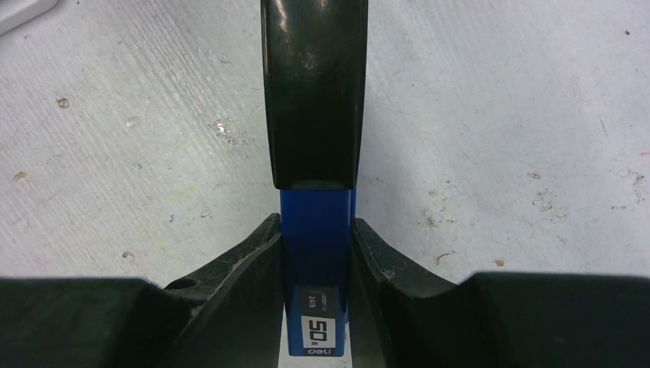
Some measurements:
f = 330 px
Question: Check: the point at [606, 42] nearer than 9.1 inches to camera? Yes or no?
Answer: yes

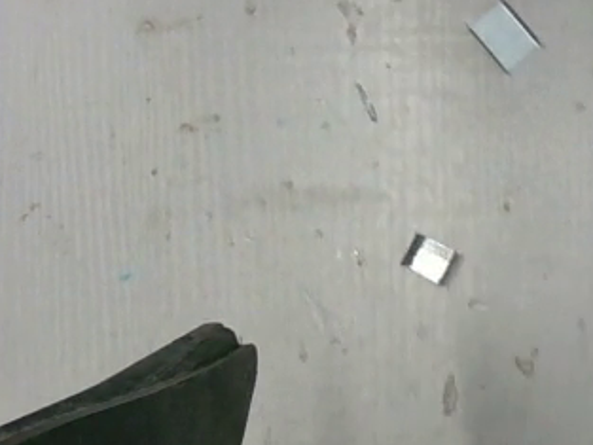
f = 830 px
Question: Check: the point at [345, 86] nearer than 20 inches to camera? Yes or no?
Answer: yes

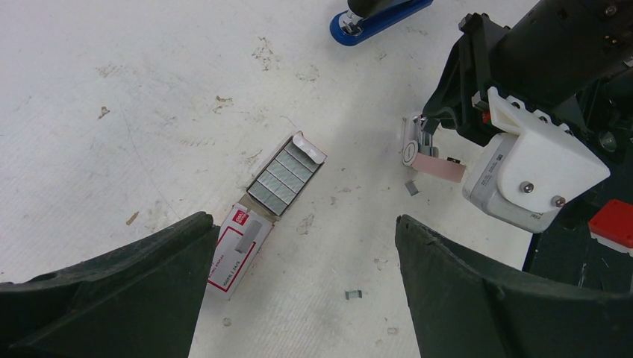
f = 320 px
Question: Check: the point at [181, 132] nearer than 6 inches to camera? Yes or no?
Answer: no

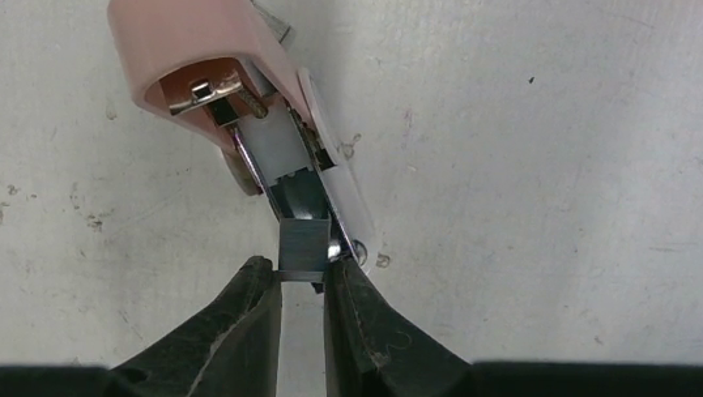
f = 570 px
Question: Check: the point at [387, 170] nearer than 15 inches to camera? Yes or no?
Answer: yes

